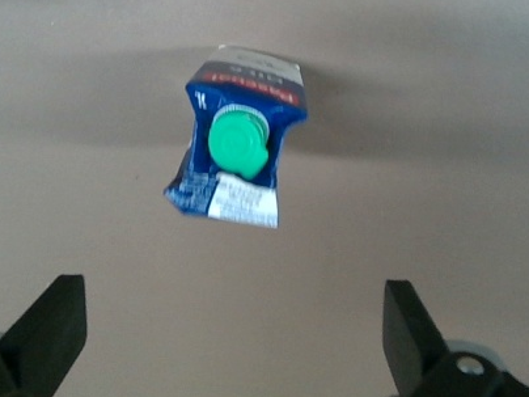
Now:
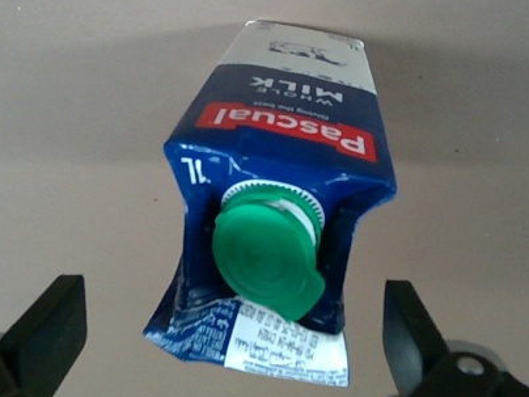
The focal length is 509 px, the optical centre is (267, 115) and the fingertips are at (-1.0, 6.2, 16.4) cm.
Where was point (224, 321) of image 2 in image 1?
[210, 188]
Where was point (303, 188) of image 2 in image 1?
[259, 112]
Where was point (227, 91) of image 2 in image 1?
[216, 69]
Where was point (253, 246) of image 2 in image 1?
[231, 137]
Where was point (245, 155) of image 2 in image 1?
[228, 94]
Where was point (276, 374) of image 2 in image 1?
[238, 218]
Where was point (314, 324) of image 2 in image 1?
[261, 183]
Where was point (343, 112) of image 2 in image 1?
[282, 86]
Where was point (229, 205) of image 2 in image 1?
[219, 117]
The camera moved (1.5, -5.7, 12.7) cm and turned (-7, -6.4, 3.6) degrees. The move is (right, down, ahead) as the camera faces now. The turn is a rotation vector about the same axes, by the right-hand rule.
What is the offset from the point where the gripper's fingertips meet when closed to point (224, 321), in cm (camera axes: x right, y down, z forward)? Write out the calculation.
Match in image 1: (210, 188)
Lens distortion: small
Without the rotation = (210, 188) rotated by (7, 6.4, -3.6) degrees = (270, 127)
Parallax in y = 127 - 321 = -194 px
Pixels from centre = 127 - 115 = 12 px
Depth = (focal length * move down - pixels from centre * move ahead) / parallax = (509 * (-5.7) - 12 * 12.7) / (-194) = (-2901.3 - 152.4) / (-194) = -3053.7 / (-194) = 15.7 cm
Right of the camera = (x - centre x) * depth / focal length = (224 - 267) * 15.7 / 509 = -1.3 cm
Down from the camera = (y - centre y) * depth / focal length = (321 - 115) * 15.7 / 509 = 6.4 cm
From the fingertips = (right, down, depth) - fingertips = (-1.3, 6.4, 15.7) - (-1.0, 6.2, 16.4) = (-0.3, 0.2, -0.7) cm
Between the fingers? yes
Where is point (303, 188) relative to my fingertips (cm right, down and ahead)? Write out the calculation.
Match in image 1: (259, 112)
Lens distortion: small
Without the rotation = (259, 112) rotated by (7, 6.4, -3.6) degrees = (314, 48)
Parallax in y = 48 - 188 = -140 px
Pixels from centre = 48 - 115 = -67 px
Depth = (focal length * move down - pixels from centre * move ahead) / parallax = (509 * (-5.7) - (-67) * 12.7) / (-140) = (-2901.3 - (-850.9)) / (-140) = -2050.4 / (-140) = 14.6 cm
Right of the camera = (x - centre x) * depth / focal length = (303 - 267) * 14.6 / 509 = 1.0 cm
Down from the camera = (y - centre y) * depth / focal length = (188 - 115) * 14.6 / 509 = 2.1 cm
From the fingertips = (right, down, depth) - fingertips = (1.0, 2.1, 14.6) - (-1.0, 6.2, 16.4) = (2.0, -4.1, -1.8) cm
Between the fingers? no
